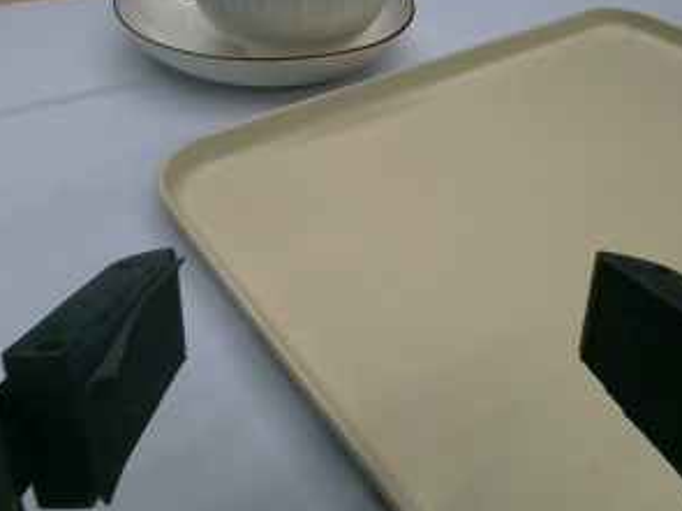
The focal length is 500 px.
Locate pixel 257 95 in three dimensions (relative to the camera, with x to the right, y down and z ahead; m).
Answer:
(-0.048, -0.092, 0.287)

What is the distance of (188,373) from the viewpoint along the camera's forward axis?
0.546ft

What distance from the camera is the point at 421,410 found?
162 mm

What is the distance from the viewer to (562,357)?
18.1 cm

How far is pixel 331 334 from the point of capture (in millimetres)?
179

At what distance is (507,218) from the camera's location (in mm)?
229

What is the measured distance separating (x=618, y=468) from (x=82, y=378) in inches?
6.23

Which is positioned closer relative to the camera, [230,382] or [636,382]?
[636,382]

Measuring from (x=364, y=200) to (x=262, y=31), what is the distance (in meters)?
0.104

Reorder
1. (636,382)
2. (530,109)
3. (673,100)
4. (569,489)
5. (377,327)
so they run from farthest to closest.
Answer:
(673,100)
(530,109)
(377,327)
(569,489)
(636,382)

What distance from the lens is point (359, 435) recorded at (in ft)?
0.505

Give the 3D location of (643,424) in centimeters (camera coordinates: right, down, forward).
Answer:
(5.0, 2.8, 8.3)

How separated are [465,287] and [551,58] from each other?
0.224 metres

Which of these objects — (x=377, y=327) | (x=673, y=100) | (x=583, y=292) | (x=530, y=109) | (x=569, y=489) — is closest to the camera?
(x=569, y=489)

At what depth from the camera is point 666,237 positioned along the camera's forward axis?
22.9 cm

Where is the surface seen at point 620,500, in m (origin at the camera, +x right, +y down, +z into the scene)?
(0.083, 0.073, 0.149)

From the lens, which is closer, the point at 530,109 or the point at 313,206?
the point at 313,206

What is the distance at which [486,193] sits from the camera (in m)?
0.240

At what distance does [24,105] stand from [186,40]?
103 millimetres

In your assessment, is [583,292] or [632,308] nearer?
[632,308]

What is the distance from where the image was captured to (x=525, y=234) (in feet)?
0.732

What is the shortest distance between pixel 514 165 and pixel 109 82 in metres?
0.231

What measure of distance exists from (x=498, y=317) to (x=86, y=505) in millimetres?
155
